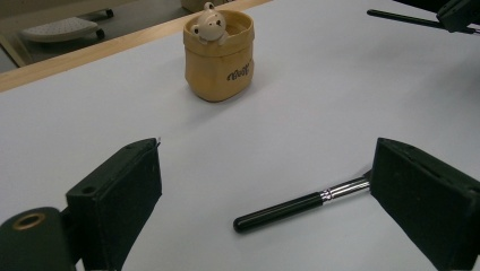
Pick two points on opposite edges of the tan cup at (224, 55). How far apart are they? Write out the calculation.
Real size ≈ 7.3 cm
Endpoints: (186, 55), (251, 55)
Apparent size = 251 - 186 = 65 px
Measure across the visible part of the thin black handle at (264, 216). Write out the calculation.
Real size ≈ 7.4 cm
Endpoints: (233, 227), (320, 198)
Apparent size = sqrt((320 - 233)^2 + (227 - 198)^2) = 92 px
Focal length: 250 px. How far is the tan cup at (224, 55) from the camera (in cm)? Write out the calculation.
Distance from the camera = focal length * real size / apparent size = 250 * 7.3 / 65 = 28.1 cm
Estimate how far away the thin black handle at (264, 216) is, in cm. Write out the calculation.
Distance from the camera = focal length * real size / apparent size = 250 * 7.4 / 92 = 20.1 cm
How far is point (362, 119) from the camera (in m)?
0.274
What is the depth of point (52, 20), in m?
1.140
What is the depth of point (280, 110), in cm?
28.5
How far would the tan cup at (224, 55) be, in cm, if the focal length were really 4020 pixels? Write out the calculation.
Distance from the camera = focal length * real size / apparent size = 4020 * 7.3 / 65 = 451.5 cm
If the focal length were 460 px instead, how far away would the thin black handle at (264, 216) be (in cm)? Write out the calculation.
Distance from the camera = focal length * real size / apparent size = 460 * 7.4 / 92 = 37.0 cm
